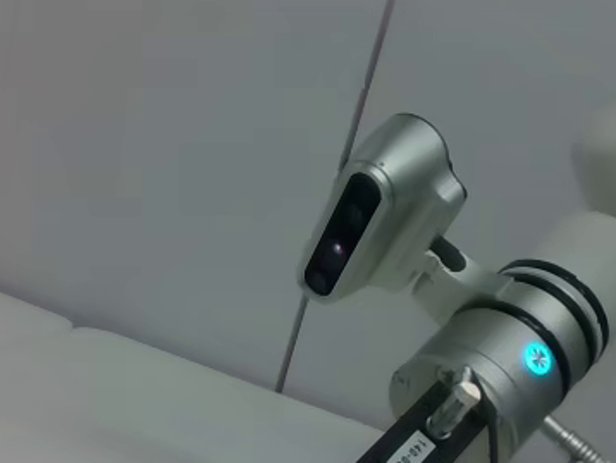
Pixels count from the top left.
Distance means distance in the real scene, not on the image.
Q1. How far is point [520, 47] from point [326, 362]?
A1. 0.294 m

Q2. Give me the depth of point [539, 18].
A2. 0.824 m

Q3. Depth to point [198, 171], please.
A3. 0.896 m

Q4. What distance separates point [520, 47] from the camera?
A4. 0.828 m

